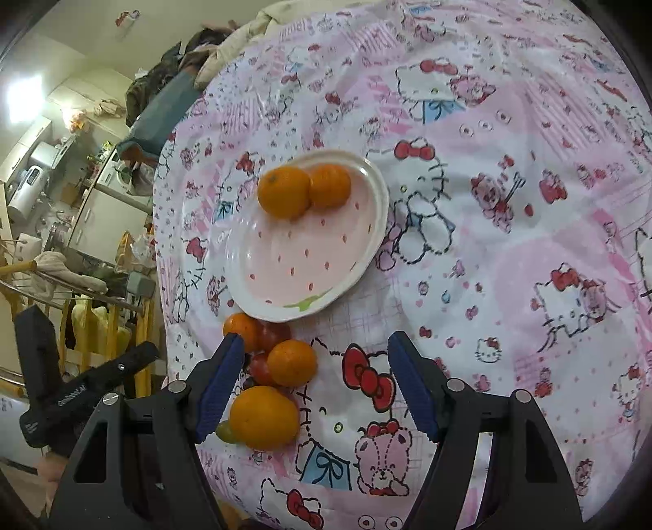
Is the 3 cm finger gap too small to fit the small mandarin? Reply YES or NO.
YES.
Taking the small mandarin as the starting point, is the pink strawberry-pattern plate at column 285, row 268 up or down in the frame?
down
